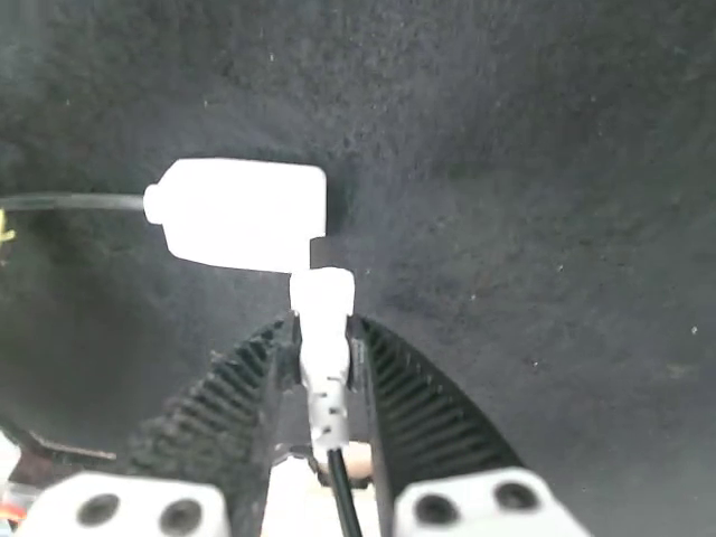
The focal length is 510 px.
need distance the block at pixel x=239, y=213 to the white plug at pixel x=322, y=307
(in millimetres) Just about 44 millimetres.
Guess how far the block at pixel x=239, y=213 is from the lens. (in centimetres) 15 centimetres or so.
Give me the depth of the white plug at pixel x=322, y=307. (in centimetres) Maybe 13 centimetres.
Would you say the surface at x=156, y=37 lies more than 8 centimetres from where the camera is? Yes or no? yes
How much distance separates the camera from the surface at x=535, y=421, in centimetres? It's roughly 23 centimetres from the lens.
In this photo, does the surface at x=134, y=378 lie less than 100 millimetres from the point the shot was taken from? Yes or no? no
